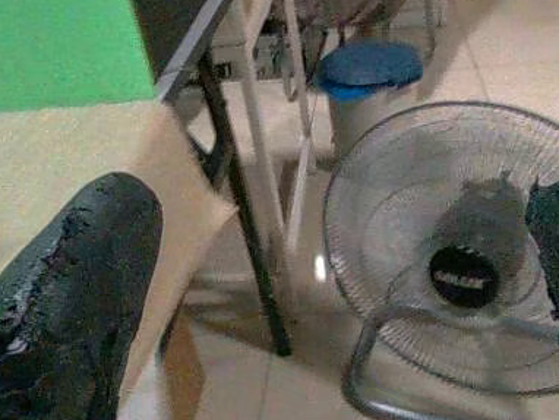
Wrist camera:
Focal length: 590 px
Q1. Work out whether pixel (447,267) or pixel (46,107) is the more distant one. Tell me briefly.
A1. For pixel (447,267) versus pixel (46,107), the deeper object is pixel (447,267).

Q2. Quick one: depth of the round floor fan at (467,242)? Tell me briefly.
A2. The camera sees the round floor fan at (467,242) at a depth of 809 mm.

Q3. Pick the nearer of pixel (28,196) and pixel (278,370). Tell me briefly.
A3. Between pixel (28,196) and pixel (278,370), the one more in the foreground is pixel (28,196).

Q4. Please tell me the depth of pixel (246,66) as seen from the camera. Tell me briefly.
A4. From the lens, pixel (246,66) is about 841 mm away.

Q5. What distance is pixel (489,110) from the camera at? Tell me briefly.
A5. Pixel (489,110) appears at a camera distance of 733 mm.

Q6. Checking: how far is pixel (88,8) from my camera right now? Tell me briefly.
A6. Pixel (88,8) has a depth from the camera of 458 mm.

